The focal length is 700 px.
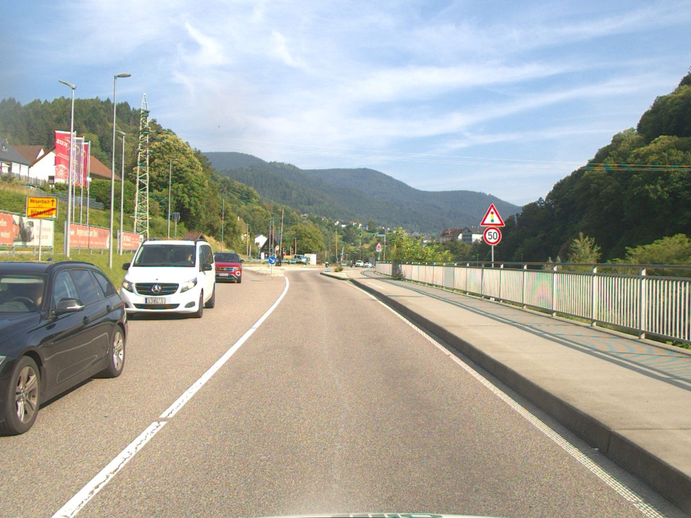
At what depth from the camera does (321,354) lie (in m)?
10.8

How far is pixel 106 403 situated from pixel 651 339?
8654 millimetres

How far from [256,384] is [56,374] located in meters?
2.28

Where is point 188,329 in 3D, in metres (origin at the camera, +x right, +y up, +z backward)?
(-3.17, -1.37, -14.16)

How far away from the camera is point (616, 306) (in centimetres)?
1289

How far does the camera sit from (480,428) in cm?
634

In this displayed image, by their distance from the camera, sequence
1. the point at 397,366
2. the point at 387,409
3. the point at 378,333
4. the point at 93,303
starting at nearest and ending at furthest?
1. the point at 387,409
2. the point at 93,303
3. the point at 397,366
4. the point at 378,333

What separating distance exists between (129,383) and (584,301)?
32.2 ft

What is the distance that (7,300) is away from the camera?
300 inches

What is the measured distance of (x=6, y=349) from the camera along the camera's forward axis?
237 inches

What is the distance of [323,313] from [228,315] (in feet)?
8.50

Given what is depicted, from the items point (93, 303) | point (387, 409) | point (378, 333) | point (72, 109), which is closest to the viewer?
point (387, 409)

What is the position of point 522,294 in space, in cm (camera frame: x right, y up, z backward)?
(480, -91, -1887)

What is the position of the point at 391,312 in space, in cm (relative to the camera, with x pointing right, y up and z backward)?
(126, -142, -1921)

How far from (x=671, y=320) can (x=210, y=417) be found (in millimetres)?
7685

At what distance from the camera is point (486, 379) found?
878 centimetres

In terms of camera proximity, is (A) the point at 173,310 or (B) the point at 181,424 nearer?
(B) the point at 181,424

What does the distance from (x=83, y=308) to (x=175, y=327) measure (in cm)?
719

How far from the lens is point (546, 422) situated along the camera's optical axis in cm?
647

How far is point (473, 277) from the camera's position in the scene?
25.0 metres

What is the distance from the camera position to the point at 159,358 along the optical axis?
33.5ft

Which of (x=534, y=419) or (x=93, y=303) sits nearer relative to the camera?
(x=534, y=419)

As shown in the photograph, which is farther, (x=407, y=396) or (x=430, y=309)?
(x=430, y=309)
